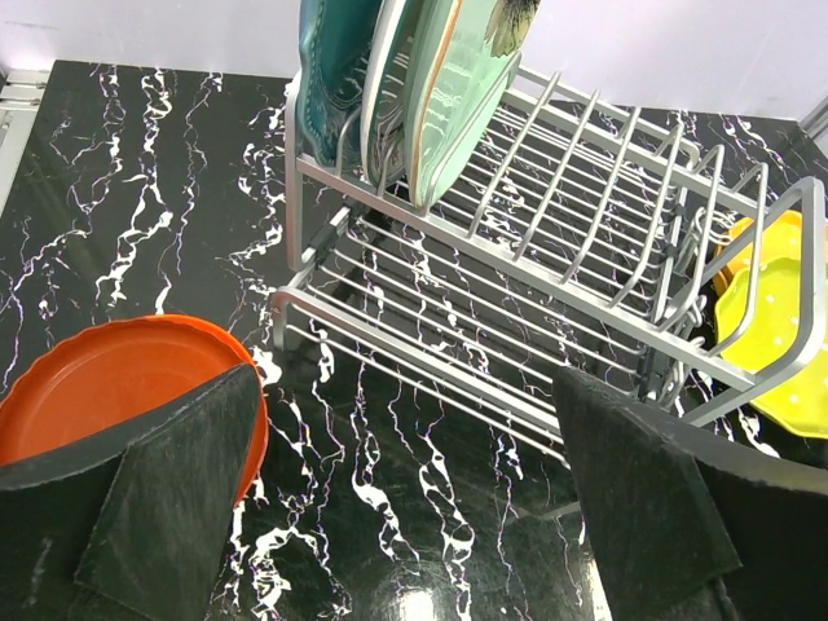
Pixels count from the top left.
The estimated depth of the orange plate at (119,369) from the camera is 38.0 centimetres.
Lining my fingers up with the orange plate at (119,369) takes a sideways move of 22.4 centimetres left.
